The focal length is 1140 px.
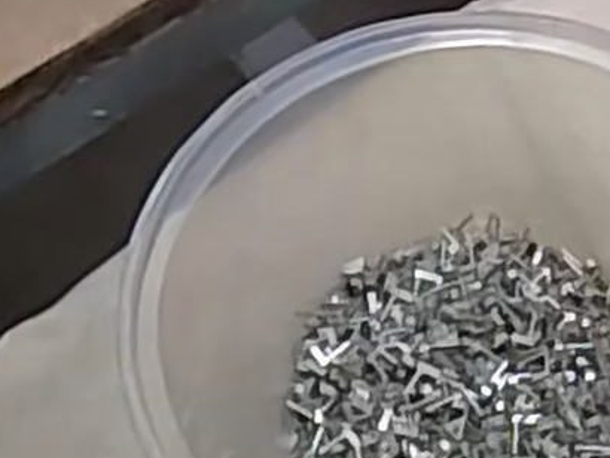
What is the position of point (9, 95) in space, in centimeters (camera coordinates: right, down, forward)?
(-8.0, -3.6, 33.7)

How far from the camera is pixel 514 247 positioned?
307 mm

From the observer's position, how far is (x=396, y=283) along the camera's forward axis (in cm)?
30.2

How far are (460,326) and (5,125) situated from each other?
5.61 inches

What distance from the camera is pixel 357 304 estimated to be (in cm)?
30.2

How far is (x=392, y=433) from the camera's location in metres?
0.284

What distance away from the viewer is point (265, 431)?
299 mm

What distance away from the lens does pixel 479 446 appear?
0.906 ft

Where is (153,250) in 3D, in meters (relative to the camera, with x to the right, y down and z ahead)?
(-0.031, 0.005, 0.248)

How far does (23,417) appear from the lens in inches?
12.32

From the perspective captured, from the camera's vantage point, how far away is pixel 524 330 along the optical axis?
11.36 inches

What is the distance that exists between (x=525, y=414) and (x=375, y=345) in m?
0.044

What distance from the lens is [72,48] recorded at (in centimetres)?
33.9

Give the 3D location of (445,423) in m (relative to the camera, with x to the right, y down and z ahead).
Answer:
(0.035, 0.048, 0.279)
